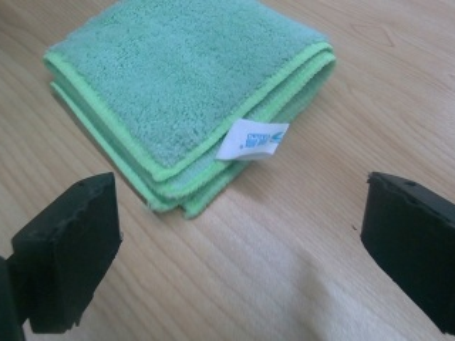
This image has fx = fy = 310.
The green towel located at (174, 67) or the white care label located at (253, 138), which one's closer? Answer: white care label
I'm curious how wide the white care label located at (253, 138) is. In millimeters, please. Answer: 17
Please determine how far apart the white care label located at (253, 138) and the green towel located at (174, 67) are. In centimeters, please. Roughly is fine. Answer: 6
